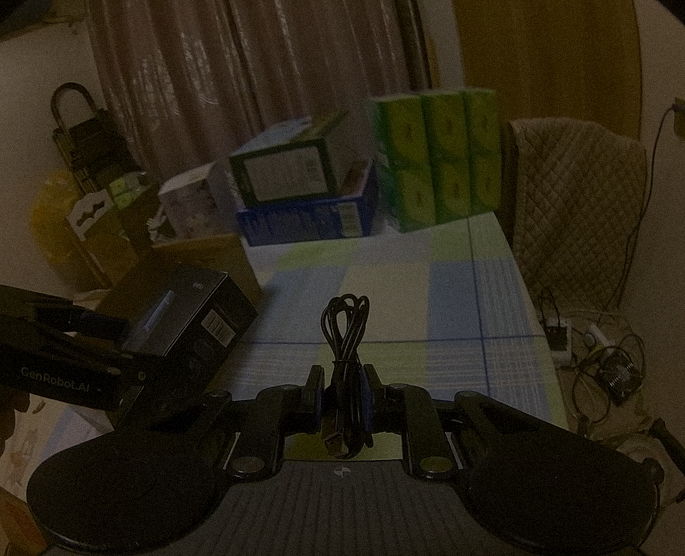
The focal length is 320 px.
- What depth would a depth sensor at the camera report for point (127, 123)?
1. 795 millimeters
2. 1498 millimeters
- 2. 1498 millimeters
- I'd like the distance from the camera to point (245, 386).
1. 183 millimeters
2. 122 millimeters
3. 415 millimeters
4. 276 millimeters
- 3. 415 millimeters
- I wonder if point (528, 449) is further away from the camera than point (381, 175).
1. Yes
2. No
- 2. No
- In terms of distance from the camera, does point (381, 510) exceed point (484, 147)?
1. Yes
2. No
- 2. No
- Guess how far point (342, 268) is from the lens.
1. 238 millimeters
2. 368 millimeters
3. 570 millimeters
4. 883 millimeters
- 3. 570 millimeters
